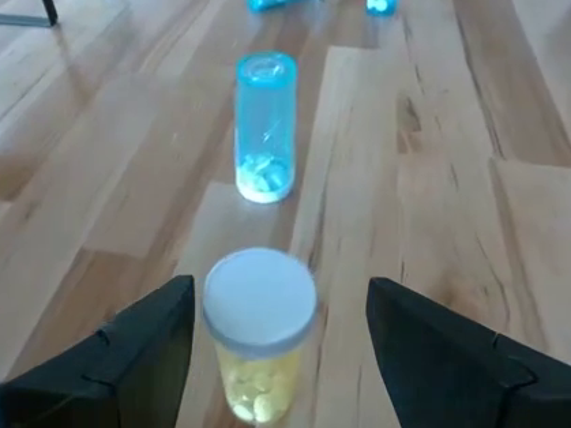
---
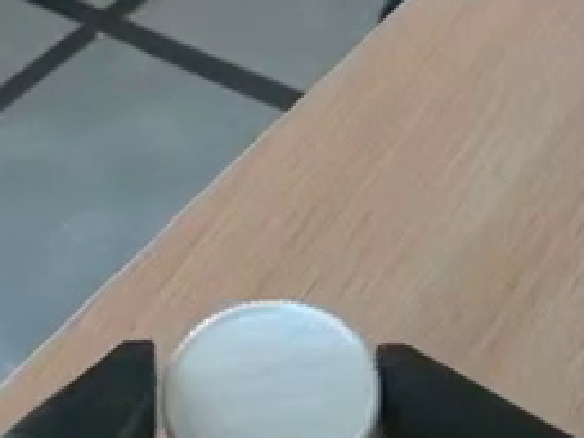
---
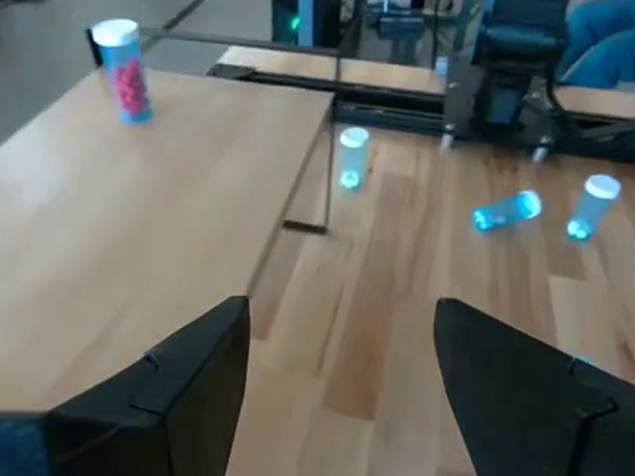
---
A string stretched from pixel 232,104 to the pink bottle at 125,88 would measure 7.3 cm.
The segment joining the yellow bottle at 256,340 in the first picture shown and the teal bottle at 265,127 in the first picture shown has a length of 10.3 cm.
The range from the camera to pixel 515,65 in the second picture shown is 22.8 cm.
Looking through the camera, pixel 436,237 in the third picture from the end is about 19.0 cm away.
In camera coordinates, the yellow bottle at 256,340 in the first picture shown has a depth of 9.0 cm.
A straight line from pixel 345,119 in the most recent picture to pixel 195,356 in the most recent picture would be 55.7 cm long.
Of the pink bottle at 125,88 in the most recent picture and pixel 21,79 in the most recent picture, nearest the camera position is the pink bottle at 125,88 in the most recent picture.
